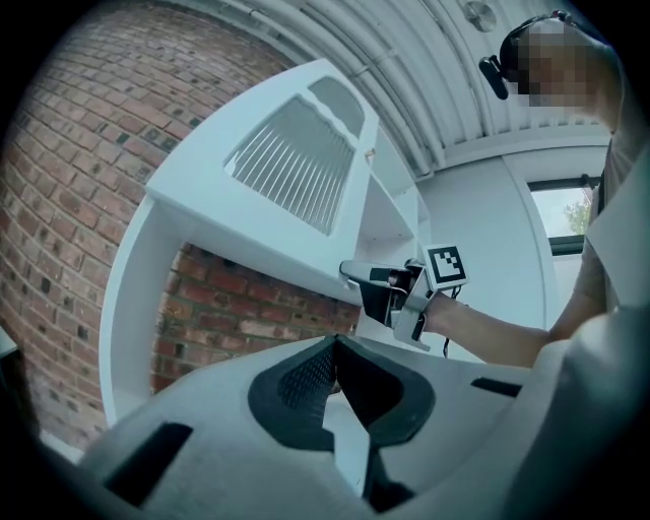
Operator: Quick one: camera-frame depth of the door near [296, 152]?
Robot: 21.5 cm
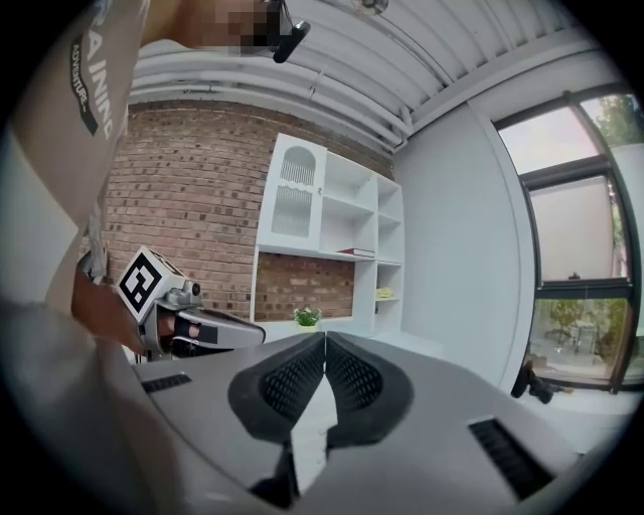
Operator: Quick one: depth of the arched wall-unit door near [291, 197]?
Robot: 71.9 cm
